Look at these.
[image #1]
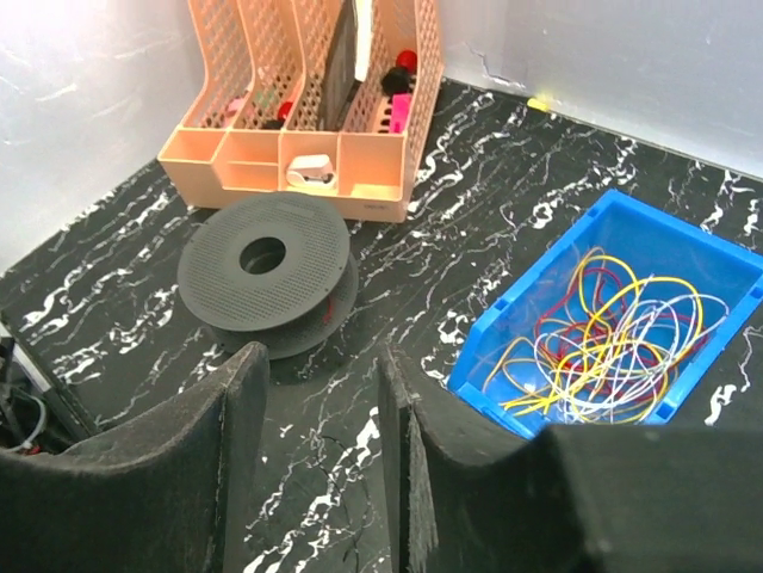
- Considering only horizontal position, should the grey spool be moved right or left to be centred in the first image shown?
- right
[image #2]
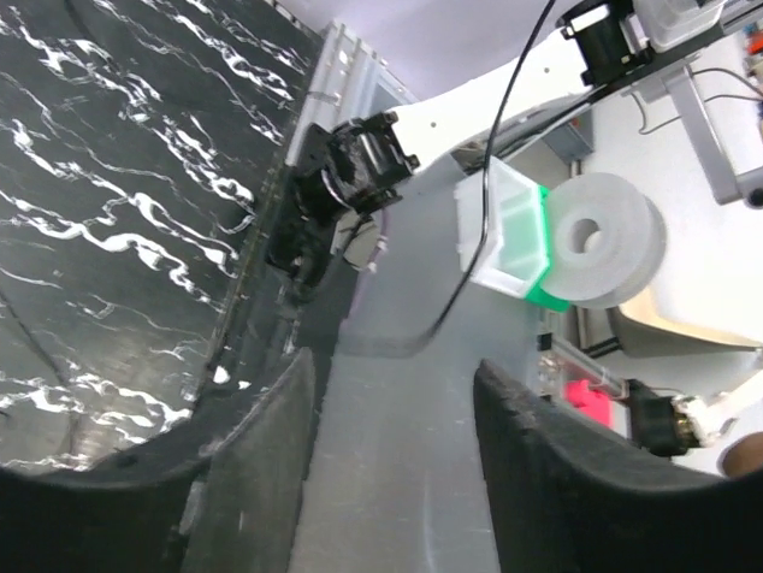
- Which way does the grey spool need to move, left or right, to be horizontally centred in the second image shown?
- left
